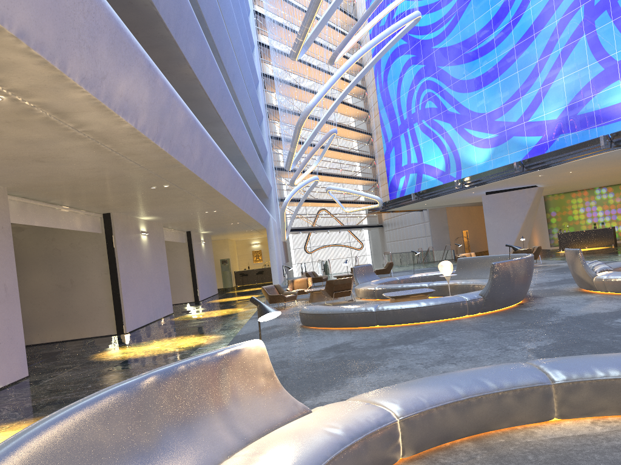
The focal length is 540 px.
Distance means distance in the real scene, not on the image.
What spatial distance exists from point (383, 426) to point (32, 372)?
874 cm

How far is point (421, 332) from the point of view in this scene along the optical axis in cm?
924

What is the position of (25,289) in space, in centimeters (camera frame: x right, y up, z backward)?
(-799, -108, -1508)

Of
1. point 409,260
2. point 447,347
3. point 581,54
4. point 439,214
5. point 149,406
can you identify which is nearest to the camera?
point 149,406

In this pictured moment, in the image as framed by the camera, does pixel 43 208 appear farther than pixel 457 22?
No

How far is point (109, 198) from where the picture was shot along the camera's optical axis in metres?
12.5

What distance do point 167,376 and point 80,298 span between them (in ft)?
43.2

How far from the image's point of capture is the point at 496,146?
94.4 ft

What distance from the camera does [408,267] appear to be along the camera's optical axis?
35554 millimetres

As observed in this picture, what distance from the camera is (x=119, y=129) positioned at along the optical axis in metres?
6.87

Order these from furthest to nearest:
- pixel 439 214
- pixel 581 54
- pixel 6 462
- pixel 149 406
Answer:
pixel 439 214, pixel 581 54, pixel 149 406, pixel 6 462

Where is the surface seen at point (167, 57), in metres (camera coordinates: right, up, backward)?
(-3.46, 4.68, -12.97)

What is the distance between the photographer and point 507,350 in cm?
705

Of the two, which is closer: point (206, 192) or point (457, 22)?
point (206, 192)

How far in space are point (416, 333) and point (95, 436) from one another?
285 inches

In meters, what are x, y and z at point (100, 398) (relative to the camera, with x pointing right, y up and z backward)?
(-1.05, -0.74, -2.68)

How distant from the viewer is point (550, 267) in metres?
20.1

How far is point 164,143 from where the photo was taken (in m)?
8.24

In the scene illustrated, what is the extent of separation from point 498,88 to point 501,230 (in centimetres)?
863

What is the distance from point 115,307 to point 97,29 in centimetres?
1109

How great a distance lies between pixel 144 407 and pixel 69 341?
44.2ft

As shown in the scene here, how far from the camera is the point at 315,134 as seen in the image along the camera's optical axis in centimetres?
2805

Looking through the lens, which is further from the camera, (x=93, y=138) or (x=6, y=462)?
(x=93, y=138)
